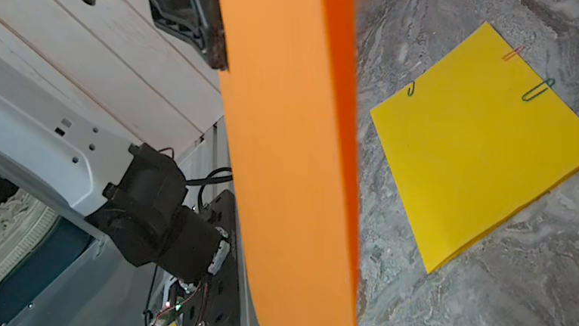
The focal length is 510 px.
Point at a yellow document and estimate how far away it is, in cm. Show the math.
Position in the image: (483, 138)
Opposite edges: (399, 192), (550, 83)
Size in the image = sqrt((550 - 399)^2 + (192 - 83)^2) = 186 px
Actual size ≈ 15.3 cm
Depth = focal length * actual size / size in the image = 510 * 15.3 / 186 = 42.0 cm
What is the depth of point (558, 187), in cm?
35.0
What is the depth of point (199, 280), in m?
0.53
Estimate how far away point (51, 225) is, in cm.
83.3
